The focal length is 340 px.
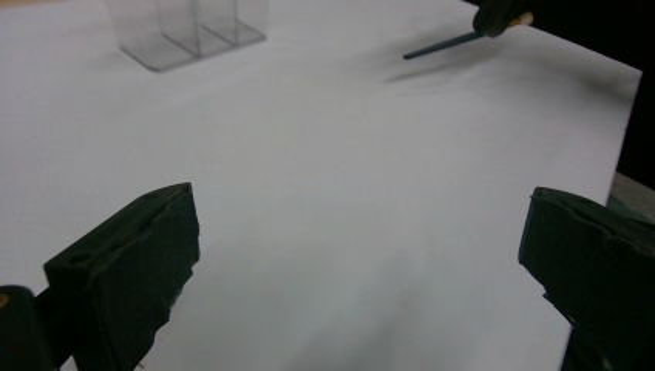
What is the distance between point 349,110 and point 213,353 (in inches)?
8.00

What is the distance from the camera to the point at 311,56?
0.333m

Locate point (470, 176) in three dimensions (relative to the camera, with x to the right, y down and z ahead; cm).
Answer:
(10.4, -0.6, 24.3)

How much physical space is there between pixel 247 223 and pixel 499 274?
0.474ft

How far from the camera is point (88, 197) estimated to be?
0.181 m

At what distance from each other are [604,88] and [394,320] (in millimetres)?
423

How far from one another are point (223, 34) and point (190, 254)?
0.271m

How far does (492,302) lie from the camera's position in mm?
176

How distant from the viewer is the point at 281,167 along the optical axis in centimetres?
21.9

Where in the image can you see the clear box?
(186, 30)

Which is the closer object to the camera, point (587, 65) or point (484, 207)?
point (484, 207)

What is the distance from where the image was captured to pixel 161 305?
0.073m

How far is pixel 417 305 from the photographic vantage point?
0.552ft

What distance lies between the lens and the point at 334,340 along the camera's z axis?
150 millimetres

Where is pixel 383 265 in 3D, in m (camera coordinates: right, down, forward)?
(0.030, 0.043, 0.181)

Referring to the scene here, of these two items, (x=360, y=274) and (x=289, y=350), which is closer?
(x=289, y=350)

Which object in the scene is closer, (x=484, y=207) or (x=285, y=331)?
(x=285, y=331)

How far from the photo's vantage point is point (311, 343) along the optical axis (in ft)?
0.483
